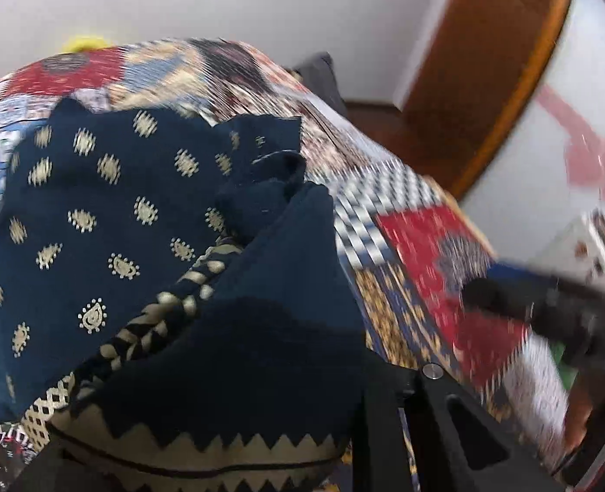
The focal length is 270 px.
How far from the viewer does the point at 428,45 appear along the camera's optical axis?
1363 mm

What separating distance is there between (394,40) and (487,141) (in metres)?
1.031

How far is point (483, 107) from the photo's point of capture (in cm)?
123.8

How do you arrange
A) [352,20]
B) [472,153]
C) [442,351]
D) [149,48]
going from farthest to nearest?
[472,153]
[352,20]
[149,48]
[442,351]

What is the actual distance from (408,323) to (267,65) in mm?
546

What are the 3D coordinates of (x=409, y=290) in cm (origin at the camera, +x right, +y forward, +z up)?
(9.0, 21.1, -3.8)

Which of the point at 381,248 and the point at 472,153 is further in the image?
the point at 472,153

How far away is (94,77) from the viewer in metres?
0.268

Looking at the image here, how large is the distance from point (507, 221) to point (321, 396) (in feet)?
4.054

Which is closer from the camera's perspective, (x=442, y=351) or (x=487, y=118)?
(x=442, y=351)

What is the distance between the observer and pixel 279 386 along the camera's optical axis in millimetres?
65

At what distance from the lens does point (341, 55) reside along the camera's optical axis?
4.159 ft

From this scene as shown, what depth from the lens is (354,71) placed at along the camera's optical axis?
4.662 ft

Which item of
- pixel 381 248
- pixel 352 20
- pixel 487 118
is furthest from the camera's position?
pixel 487 118

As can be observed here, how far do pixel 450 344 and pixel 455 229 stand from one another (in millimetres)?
150

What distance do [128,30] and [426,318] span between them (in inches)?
49.99

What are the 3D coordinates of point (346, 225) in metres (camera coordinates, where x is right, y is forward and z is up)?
(0.039, 0.234, 0.017)

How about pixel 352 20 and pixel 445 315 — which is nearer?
pixel 445 315

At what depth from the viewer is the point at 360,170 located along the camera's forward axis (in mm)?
355

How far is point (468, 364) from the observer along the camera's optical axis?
182 mm

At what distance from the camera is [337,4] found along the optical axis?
956 millimetres

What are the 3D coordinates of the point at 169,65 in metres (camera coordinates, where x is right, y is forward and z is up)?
(-0.208, 0.313, 0.286)

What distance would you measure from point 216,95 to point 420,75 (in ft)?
6.268
